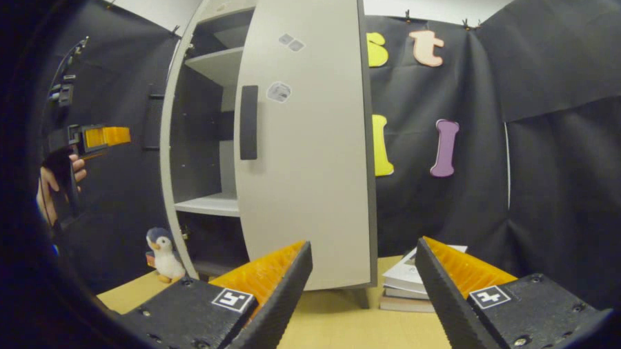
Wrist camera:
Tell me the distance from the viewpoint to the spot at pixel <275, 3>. 36.4 cm
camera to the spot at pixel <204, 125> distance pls 64.7 cm
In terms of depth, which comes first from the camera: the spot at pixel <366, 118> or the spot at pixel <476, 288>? the spot at pixel <476, 288>
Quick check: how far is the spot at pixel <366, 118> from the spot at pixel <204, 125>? 52.2 cm
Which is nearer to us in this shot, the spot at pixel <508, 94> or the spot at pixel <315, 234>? the spot at pixel <315, 234>
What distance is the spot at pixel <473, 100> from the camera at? 77.6 cm
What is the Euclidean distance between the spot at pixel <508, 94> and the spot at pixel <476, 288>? 111.8 cm
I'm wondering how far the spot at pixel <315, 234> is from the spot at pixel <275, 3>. 58.5 cm
